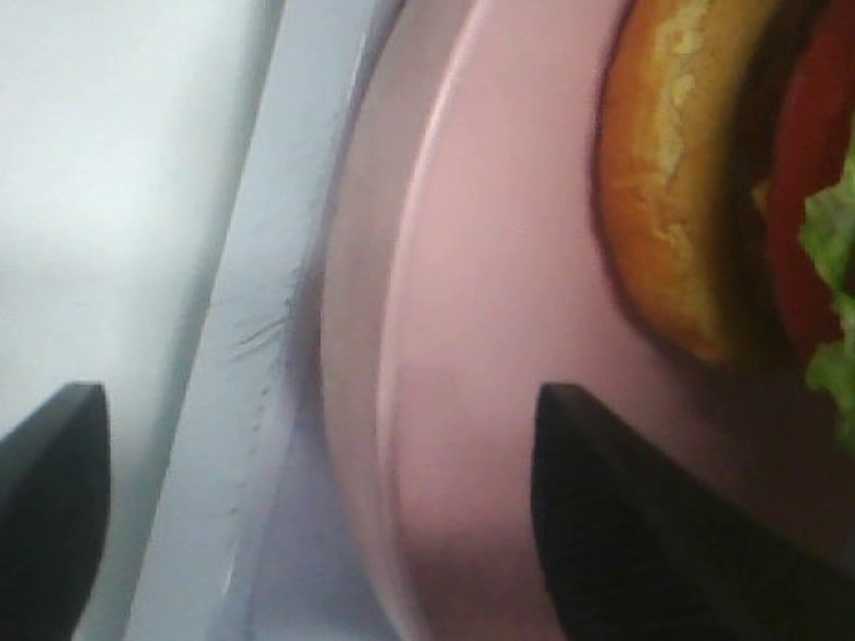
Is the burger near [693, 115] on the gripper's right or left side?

right

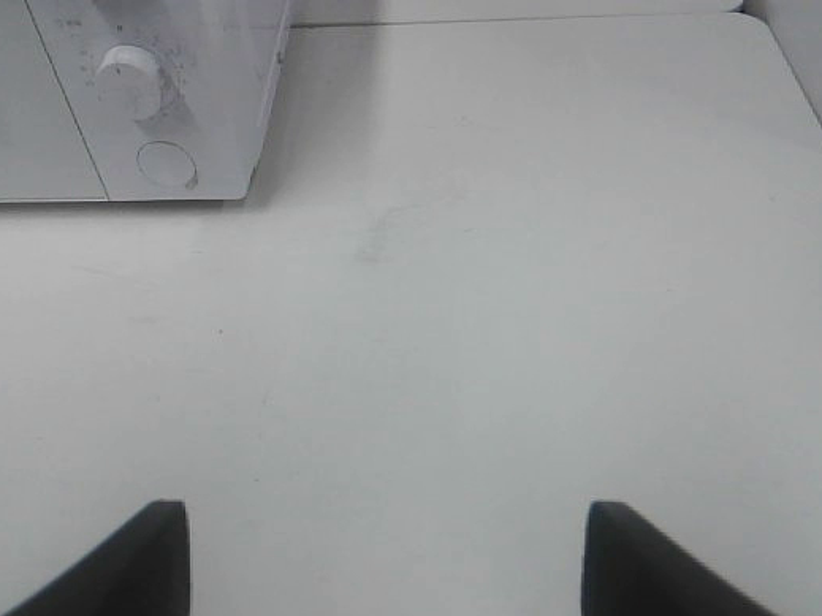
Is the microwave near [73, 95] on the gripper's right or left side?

left

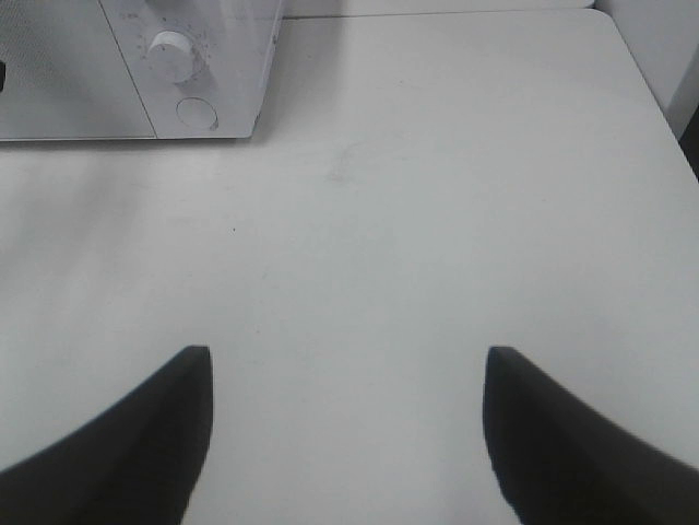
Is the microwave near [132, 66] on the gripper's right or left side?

left

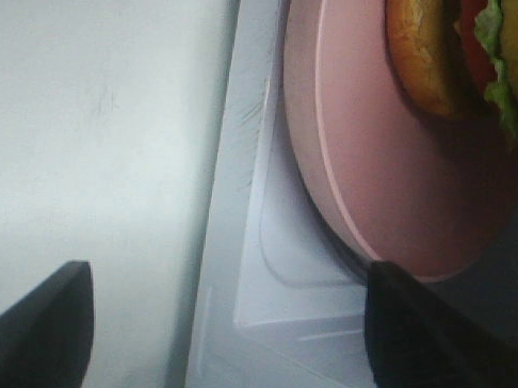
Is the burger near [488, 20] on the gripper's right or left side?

right

